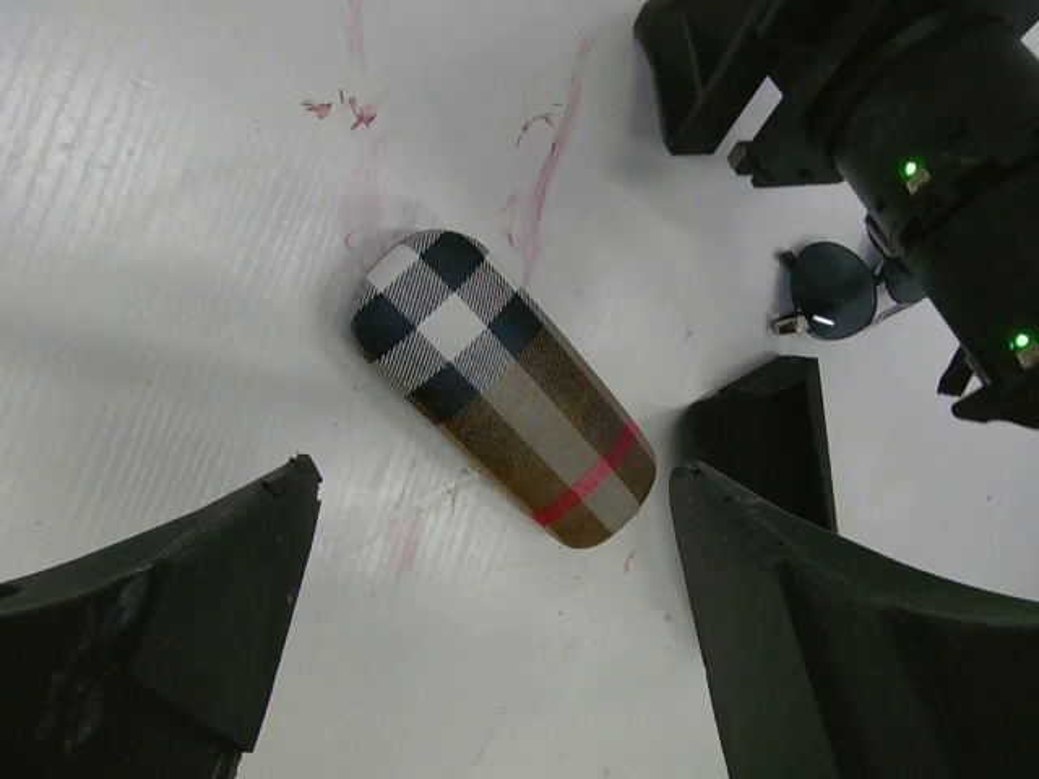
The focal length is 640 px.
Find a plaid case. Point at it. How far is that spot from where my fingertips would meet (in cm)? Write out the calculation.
Where the fingertips would meet: at (496, 477), depth: about 14.9 cm
Plaid case: at (460, 340), depth: about 22.3 cm
Ahead = object depth - fingertip depth = 22.3 - 14.9 = 7.4 cm
Right of the fingertips: about -1.6 cm
Down from the fingertips: about -3.9 cm
Distance = sqrt(ahead^2 + right^2 + down^2) = sqrt(7.4^2 + (-1.6)^2 + (-3.9)^2) = 8.5 cm
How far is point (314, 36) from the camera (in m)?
0.215
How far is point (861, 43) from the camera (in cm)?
18.6
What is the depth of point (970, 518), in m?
0.514
